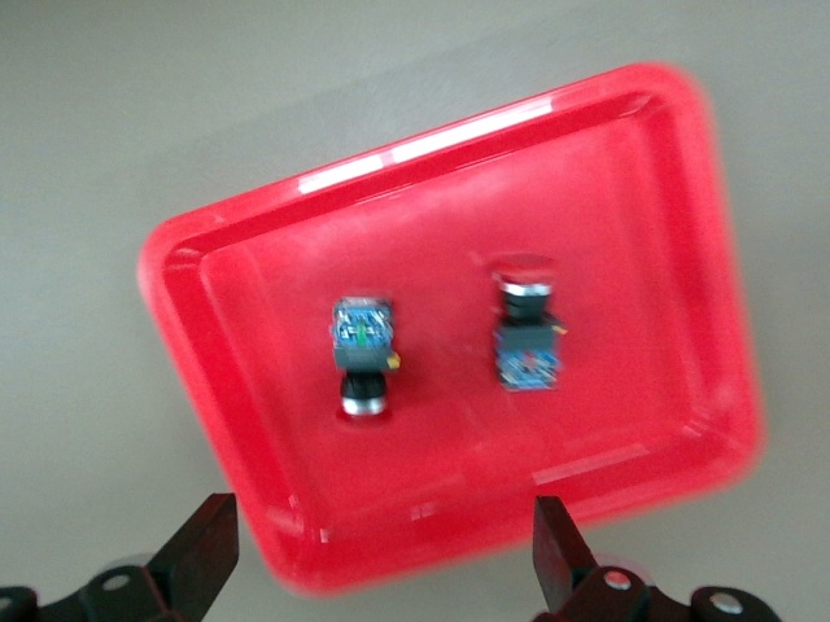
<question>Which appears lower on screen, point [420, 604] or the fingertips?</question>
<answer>In the photo, point [420, 604] appears lower than the fingertips.</answer>
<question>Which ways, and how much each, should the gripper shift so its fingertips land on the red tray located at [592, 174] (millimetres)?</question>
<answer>115 mm to the right, 136 mm up and 153 mm forward to reach the red tray.</answer>
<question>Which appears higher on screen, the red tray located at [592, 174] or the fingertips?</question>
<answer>In the image, the red tray located at [592, 174] appears higher than the fingertips.</answer>
